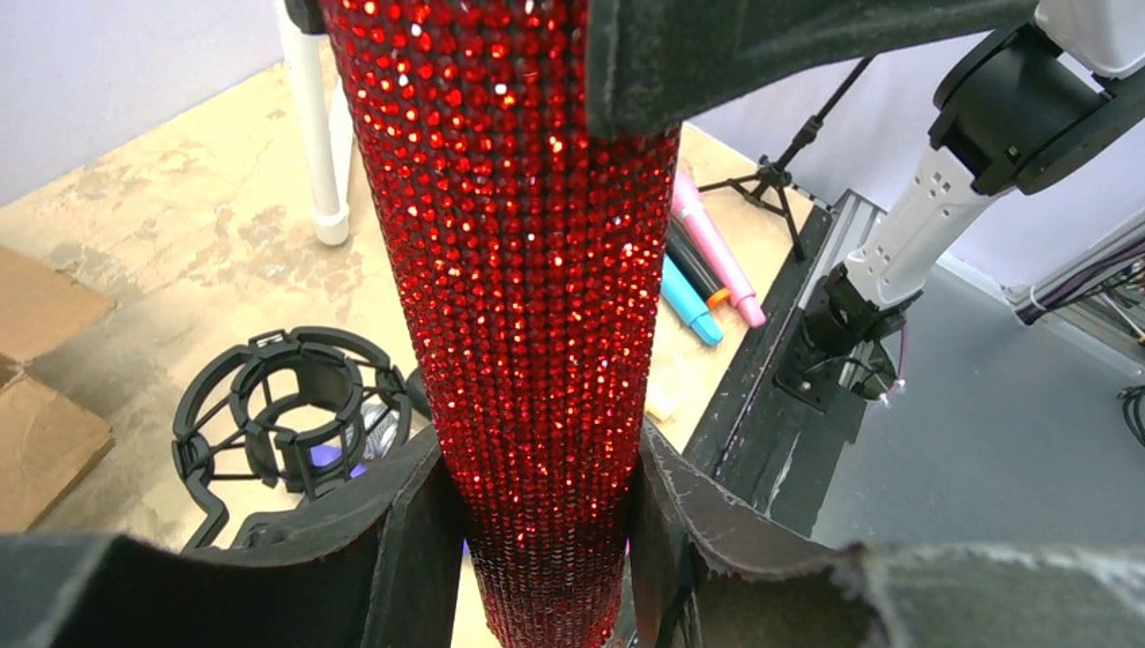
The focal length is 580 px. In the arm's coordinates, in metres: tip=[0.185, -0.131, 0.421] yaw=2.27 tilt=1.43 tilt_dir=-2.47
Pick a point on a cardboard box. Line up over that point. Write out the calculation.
Cardboard box: at (53, 435)
Going straight down, the gripper lands at: (475, 623)
Gap right in the image ≈ -0.292 m
Gap up in the image ≈ 0.088 m
Image right, in the arm's axes = (cos(yaw), sin(yaw)) = (cos(2.27), sin(2.27)) = (-0.644, 0.765)
Image up, in the arm's axes = (-sin(yaw), cos(yaw)) = (-0.765, -0.644)
Move = gap right × image right + gap up × image up = -0.292 × (-0.644, 0.765) + 0.088 × (-0.765, -0.644) = (0.121, -0.280) m
New position = tip + move = (0.185, -0.131) + (0.121, -0.280) = (0.306, -0.411) m
Distance to move = √(0.121² + (-0.280)²) = 0.305 m
Lined up to begin with (within 0.02 m)? 0.305 ≥ 0.02, so no
